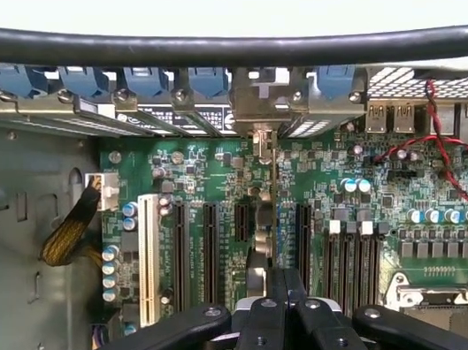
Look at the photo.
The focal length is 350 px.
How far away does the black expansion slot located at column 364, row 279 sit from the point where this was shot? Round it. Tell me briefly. It's about 24 centimeters away.
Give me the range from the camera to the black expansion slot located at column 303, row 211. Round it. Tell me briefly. The camera is 23 centimeters from the black expansion slot located at column 303, row 211.
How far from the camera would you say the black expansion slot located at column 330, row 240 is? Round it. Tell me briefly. Around 22 centimeters.
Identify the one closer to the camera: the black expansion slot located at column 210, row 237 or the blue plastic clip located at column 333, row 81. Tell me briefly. Going with the blue plastic clip.
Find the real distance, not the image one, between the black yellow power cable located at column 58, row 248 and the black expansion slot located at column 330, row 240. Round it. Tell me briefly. Around 15 centimeters, point to point.
